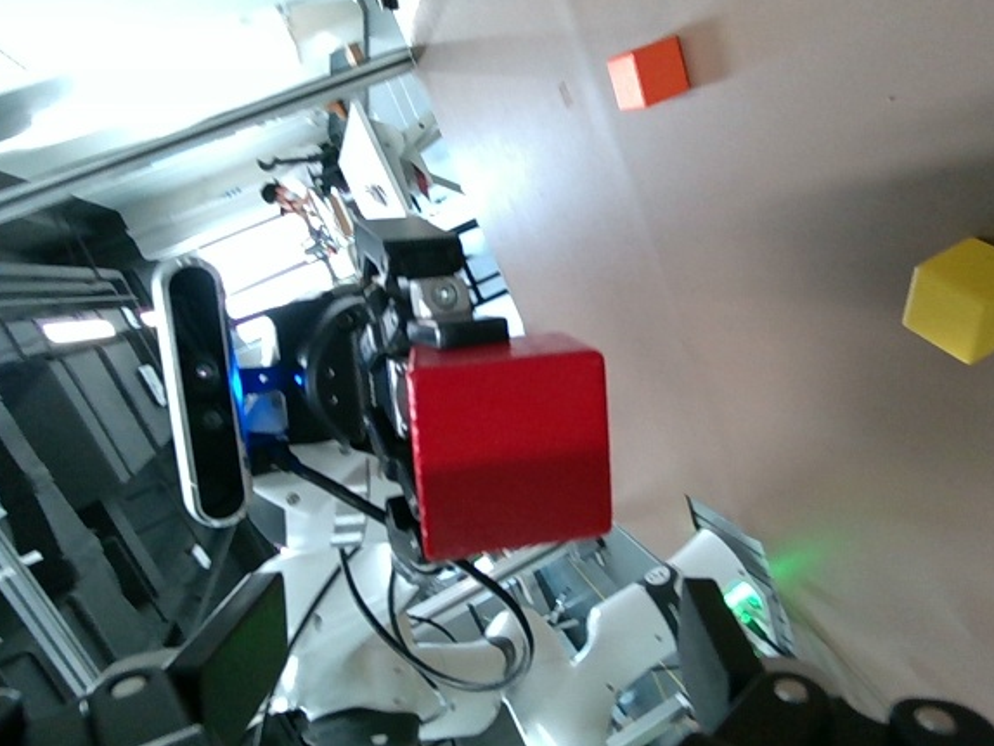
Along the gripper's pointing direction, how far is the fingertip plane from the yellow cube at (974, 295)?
Roughly 22.2 centimeters
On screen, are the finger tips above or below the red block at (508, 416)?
Below
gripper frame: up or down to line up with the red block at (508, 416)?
Up
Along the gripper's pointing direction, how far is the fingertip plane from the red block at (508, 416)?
Roughly 4.6 centimeters
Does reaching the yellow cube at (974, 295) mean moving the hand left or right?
Right
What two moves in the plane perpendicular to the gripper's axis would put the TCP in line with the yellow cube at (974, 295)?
Right 26.4 centimeters, up 6.5 centimeters
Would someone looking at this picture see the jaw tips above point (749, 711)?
Yes
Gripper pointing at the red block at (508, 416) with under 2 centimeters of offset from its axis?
No
